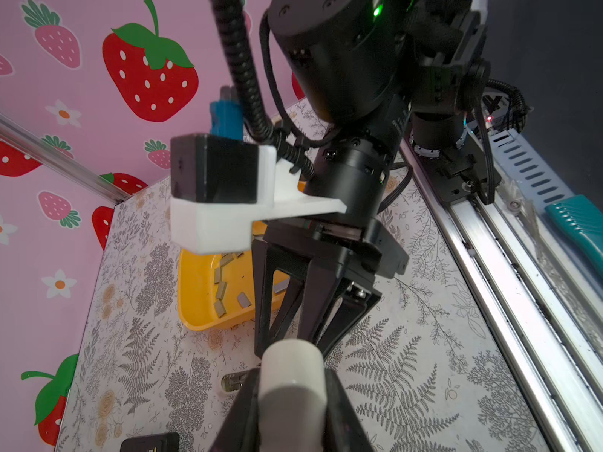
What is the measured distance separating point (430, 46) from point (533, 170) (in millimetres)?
234

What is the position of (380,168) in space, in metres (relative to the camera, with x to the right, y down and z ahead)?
(0.054, -0.037, 0.178)

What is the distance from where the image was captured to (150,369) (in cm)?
41.4

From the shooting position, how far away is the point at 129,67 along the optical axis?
50.5cm

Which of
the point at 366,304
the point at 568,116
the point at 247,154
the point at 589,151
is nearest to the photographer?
the point at 247,154

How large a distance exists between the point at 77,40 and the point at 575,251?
790mm

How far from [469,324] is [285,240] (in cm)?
23.9

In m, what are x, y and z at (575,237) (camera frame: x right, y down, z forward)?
(0.273, 0.011, 0.262)

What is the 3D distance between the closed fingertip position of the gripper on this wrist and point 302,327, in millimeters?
59

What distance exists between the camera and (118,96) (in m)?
0.543

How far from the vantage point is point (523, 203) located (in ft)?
0.985

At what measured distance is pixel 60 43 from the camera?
1.499ft

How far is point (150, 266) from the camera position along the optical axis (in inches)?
20.83

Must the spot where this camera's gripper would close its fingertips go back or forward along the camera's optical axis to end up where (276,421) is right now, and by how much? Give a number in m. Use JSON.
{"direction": "back", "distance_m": 0.019}

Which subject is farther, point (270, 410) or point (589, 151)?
point (589, 151)

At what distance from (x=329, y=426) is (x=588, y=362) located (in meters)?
0.302

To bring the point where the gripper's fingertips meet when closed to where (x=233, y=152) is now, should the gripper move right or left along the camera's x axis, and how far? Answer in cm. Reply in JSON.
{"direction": "left", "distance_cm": 2.4}

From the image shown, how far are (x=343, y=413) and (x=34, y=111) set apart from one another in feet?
2.634

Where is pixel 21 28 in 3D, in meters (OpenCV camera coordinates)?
(-0.481, -0.318, 0.431)

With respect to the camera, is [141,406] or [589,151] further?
[141,406]

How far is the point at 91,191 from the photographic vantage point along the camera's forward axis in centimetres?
69.0

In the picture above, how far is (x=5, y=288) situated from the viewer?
0.464m

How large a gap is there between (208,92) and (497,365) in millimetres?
657

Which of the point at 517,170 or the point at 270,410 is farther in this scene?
the point at 517,170

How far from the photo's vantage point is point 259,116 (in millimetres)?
117

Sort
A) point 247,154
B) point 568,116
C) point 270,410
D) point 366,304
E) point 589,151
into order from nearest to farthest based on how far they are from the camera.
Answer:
point 270,410 → point 247,154 → point 366,304 → point 589,151 → point 568,116

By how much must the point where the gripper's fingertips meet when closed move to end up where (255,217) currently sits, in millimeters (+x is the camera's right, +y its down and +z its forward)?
(-18, -58, 25)
